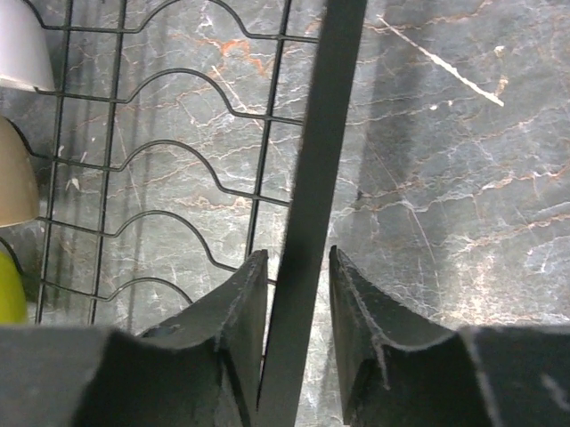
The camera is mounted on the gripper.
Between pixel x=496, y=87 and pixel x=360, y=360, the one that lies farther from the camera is pixel x=496, y=87.
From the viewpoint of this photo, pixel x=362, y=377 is 64 mm away.
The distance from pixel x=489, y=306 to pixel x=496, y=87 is 94 mm.
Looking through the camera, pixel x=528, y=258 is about 157 mm away.
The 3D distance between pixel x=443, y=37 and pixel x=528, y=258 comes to 103 mm.
